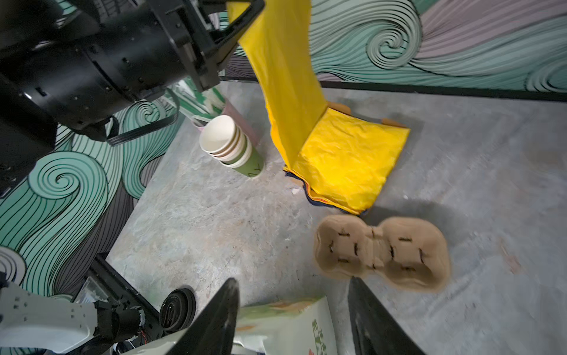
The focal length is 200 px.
Work out how far point <61, 115> is from the camera's viewpoint. Measure in m.

Roughly 0.159 m.

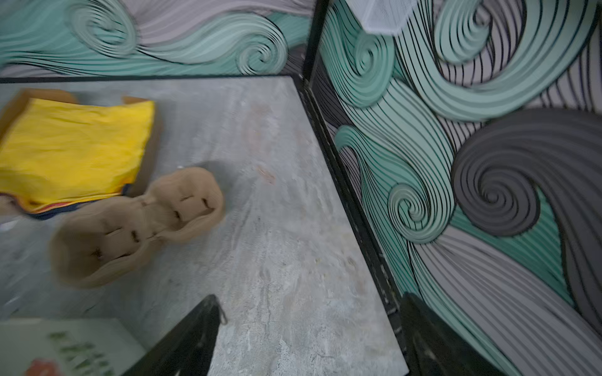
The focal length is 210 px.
Work out how far point <525, 298> is from the camera's viewpoint. Measure in m.

Roughly 0.259 m.

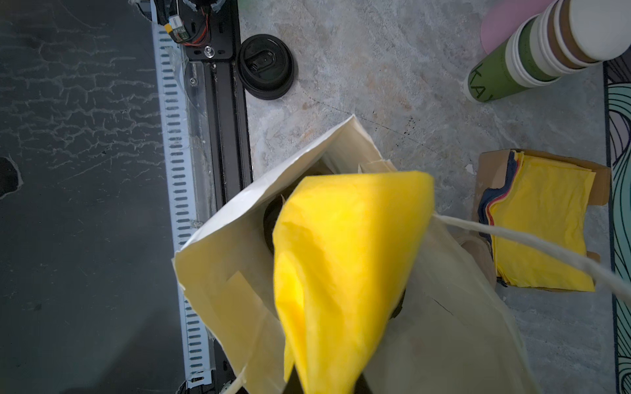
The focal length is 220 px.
Work out how far point <395, 113> is from the camera's viewpoint. Measure in m.

Roughly 0.399 m.

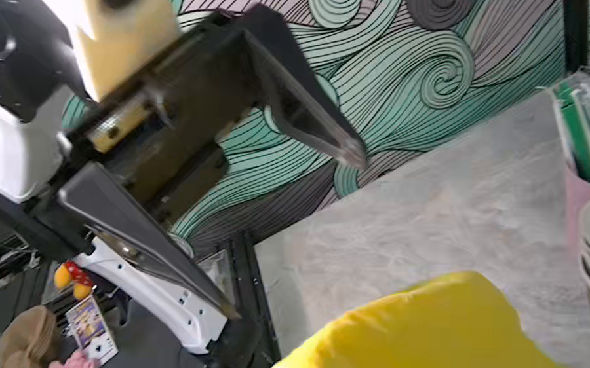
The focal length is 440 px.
Work out how far point <248, 202> is from the camera's viewpoint. Measure in m.

Roughly 0.898 m.

